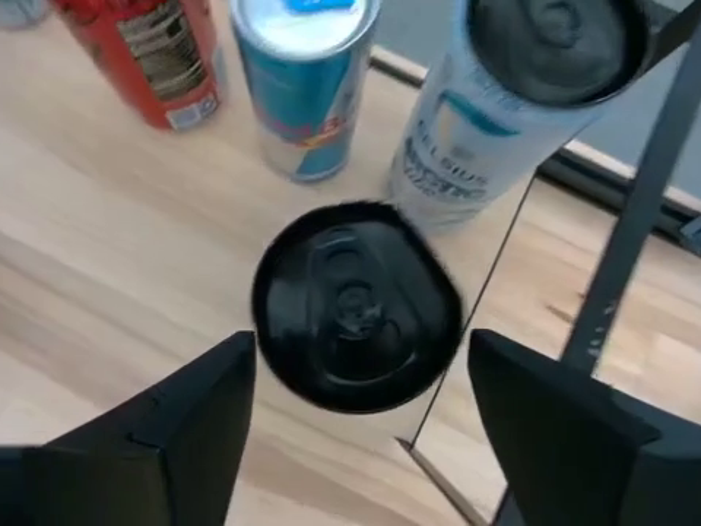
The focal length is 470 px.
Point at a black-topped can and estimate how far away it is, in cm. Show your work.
Position in the image: (357, 325)
Endpoints: (290, 225), (413, 398)
Apparent span = √((413 - 290)² + (398 - 225)²) = 212 px
Physical span ≈ 5.4 cm
Depth = focal length × physical span / apparent span = 470 × 5.4 / 212 = 12.0 cm
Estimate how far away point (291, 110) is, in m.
0.19
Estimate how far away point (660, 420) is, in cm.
6.4
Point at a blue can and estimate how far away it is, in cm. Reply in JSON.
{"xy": [297, 81], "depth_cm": 17.0}
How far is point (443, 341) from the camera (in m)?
0.12
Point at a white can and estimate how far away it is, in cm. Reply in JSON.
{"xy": [525, 101], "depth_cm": 13.4}
